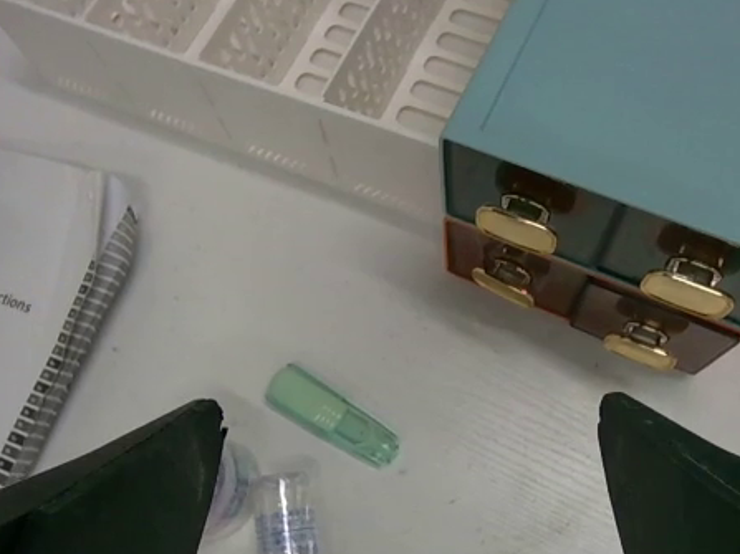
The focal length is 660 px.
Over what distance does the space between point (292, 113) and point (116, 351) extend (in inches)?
7.22

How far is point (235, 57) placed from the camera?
0.462m

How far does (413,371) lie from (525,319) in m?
0.076

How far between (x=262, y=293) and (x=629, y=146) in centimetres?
24.4

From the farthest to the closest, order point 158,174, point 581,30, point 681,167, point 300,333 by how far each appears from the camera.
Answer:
point 158,174, point 300,333, point 581,30, point 681,167

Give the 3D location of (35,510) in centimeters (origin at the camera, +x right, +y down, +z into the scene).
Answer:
(-4.4, 3.1, 8.7)

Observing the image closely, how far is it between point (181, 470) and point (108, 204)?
1.143ft

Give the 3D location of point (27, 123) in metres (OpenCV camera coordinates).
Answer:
(-0.246, -0.110, 0.503)

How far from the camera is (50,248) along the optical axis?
0.444 m

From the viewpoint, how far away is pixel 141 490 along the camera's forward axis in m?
0.112

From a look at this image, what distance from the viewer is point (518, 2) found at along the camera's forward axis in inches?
11.86

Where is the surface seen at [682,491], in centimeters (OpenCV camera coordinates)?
(4.8, 3.3, 9.4)

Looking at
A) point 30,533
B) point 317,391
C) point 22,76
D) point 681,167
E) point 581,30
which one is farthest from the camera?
point 22,76

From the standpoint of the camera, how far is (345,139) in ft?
1.263

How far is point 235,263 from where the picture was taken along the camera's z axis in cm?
43.5

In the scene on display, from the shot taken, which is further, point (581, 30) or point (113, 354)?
point (113, 354)

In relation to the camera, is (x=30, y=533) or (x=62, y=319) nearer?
(x=30, y=533)

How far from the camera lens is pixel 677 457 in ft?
0.320

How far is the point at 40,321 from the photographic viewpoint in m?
0.429

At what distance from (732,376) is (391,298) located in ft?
0.688

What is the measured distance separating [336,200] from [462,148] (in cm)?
17.6

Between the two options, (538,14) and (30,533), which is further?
(538,14)

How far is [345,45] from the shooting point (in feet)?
1.609
